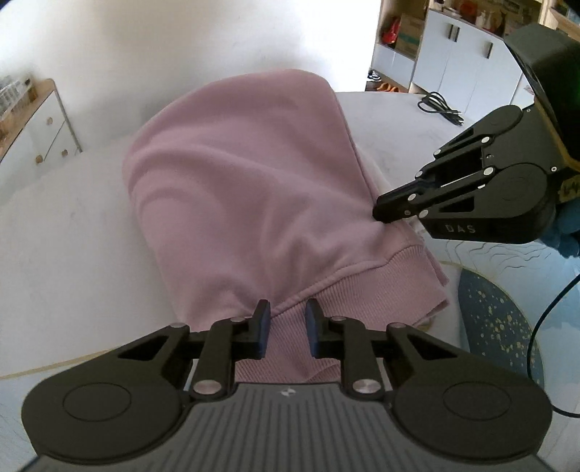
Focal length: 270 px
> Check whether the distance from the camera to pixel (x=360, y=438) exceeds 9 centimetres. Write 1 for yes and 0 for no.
0
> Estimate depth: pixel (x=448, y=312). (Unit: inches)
7.4 inches
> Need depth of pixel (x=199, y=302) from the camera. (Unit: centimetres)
14.8 centimetres
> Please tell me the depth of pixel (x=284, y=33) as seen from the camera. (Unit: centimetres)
75.0 centimetres
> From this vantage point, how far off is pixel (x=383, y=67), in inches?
83.4 inches
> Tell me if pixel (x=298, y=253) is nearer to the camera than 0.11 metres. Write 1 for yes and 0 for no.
0
